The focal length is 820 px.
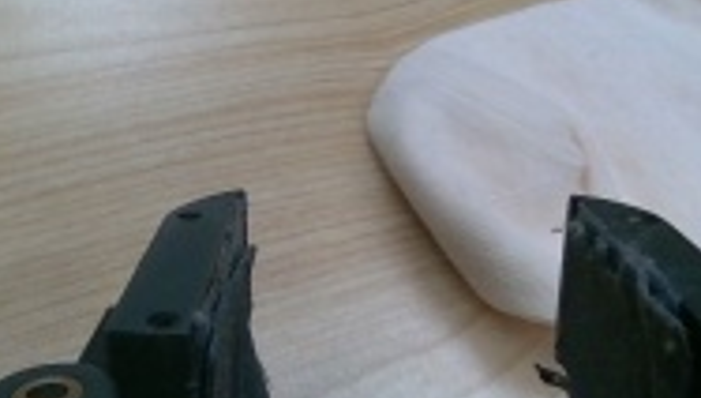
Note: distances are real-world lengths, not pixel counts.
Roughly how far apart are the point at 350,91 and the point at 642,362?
0.100 m

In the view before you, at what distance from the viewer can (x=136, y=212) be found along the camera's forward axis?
14.3cm

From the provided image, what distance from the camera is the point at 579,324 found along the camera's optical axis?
99 millimetres

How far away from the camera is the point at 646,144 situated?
0.578 feet

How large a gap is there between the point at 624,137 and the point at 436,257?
0.055 m

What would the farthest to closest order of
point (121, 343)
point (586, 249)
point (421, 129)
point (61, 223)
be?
1. point (421, 129)
2. point (61, 223)
3. point (586, 249)
4. point (121, 343)

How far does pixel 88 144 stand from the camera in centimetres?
15.0

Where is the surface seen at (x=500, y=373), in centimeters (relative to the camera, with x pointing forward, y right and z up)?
(13.8, 2.5, -3.0)

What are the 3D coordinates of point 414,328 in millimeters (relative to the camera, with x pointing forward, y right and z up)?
(140, 11, -22)

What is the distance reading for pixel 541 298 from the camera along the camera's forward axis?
0.140 meters

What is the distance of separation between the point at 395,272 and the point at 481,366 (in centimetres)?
2.2

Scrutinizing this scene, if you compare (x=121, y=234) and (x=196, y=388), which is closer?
(x=196, y=388)

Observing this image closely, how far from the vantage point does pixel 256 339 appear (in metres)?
0.133

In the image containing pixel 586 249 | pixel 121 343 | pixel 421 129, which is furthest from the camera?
pixel 421 129

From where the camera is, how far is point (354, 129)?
6.46 inches

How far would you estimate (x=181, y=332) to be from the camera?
2.85 inches

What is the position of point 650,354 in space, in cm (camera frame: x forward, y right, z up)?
(8.1, 3.0, -1.6)

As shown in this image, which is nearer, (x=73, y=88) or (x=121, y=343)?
(x=121, y=343)

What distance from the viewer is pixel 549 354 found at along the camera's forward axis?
142mm

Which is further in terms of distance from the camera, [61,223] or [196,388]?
[61,223]
